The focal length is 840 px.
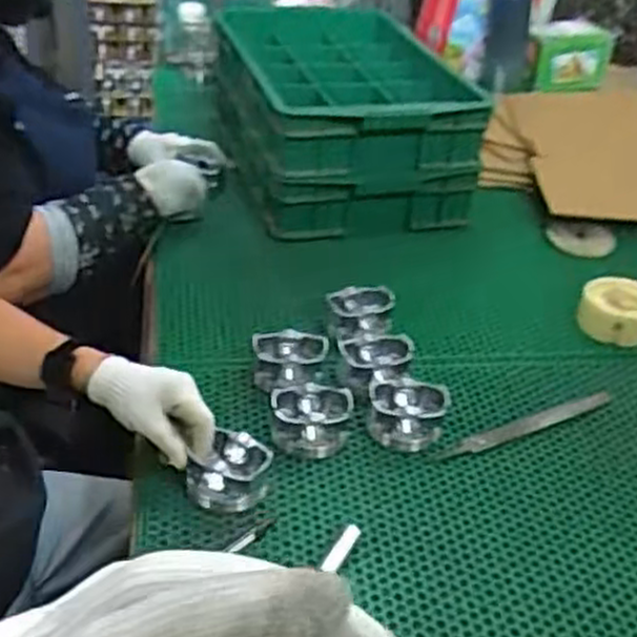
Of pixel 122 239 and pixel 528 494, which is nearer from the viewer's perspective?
pixel 528 494

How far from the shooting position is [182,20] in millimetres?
1871

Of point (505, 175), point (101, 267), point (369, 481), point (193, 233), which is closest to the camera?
point (369, 481)

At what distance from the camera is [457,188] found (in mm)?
1225

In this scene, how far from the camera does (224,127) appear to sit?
1.56m

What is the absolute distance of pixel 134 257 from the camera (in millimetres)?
1106

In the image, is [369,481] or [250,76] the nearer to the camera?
[369,481]

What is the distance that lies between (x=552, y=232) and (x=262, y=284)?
43.1cm

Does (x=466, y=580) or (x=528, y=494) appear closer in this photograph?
(x=466, y=580)

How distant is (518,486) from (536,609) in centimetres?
14.3

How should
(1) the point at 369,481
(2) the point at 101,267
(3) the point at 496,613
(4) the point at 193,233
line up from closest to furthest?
(3) the point at 496,613
(1) the point at 369,481
(2) the point at 101,267
(4) the point at 193,233

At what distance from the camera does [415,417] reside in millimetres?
870

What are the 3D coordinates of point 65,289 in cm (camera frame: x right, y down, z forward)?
(-31.8, -3.6, 104.3)

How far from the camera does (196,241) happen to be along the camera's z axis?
1196 millimetres

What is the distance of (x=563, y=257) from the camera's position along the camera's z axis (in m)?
1.24

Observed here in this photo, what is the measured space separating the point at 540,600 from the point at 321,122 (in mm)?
672

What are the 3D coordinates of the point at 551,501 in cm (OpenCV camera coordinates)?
(23.3, 18.5, 83.8)

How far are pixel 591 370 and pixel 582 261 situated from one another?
0.905 ft

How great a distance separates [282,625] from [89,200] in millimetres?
997

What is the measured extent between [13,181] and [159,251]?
0.721ft

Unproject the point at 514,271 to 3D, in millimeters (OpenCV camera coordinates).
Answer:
(286, -67, 1238)

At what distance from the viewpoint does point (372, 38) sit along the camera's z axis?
4.801 ft

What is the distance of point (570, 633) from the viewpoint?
2.361 ft
